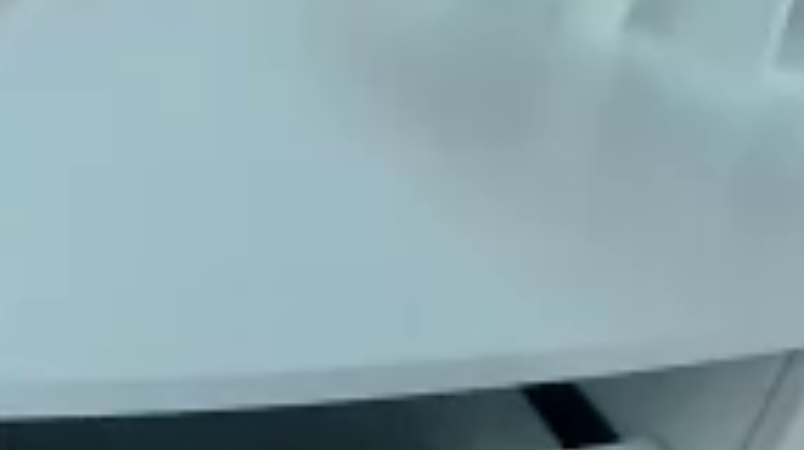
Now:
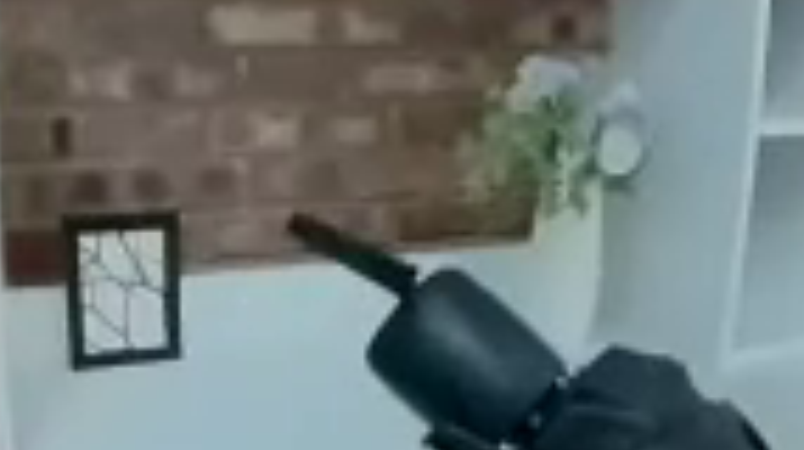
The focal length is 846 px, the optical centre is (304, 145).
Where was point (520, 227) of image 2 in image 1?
out of view
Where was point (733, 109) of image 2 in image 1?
out of view
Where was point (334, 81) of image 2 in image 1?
out of view
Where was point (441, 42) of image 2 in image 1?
out of view
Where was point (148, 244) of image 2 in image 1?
out of view
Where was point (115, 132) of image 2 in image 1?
out of view
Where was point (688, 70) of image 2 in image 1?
out of view
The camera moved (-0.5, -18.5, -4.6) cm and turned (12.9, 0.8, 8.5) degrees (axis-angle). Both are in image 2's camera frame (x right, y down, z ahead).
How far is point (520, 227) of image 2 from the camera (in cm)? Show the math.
Same point in image 1: out of view, so can't triangulate
Depth ~ 105.6 cm
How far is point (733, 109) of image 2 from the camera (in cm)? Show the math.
Same point in image 1: out of view, so can't triangulate
Depth ~ 78.3 cm
